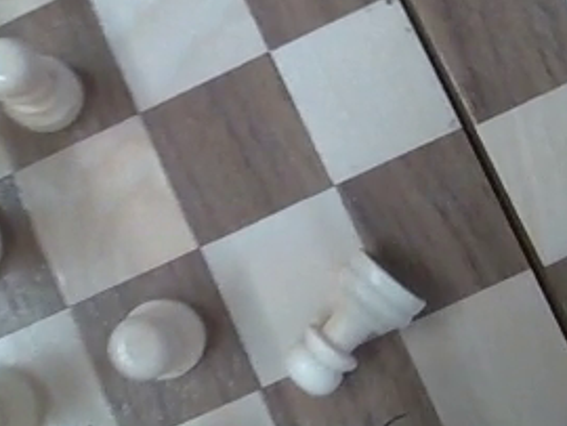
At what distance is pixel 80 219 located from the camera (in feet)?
0.551

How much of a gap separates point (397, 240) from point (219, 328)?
0.130ft

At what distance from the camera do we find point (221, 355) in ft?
0.542

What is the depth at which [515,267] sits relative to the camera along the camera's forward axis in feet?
0.536

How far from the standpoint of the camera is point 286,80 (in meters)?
0.168

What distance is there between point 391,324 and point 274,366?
0.088 feet

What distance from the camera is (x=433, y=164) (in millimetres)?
165

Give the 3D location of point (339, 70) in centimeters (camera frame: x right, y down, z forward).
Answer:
(1.1, -2.9, 16.8)

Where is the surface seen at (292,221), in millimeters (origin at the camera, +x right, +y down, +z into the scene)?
(2, 2, 166)

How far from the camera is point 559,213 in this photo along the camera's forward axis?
164mm

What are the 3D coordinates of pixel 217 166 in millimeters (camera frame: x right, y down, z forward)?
(-14, -9, 167)

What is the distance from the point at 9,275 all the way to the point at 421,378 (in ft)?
0.281

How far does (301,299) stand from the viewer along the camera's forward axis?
0.165m

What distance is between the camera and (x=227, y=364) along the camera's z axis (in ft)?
0.541

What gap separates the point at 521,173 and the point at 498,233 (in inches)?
0.51

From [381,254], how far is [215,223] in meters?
0.034

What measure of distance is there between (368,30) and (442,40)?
0.049 feet

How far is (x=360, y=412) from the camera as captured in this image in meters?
0.163
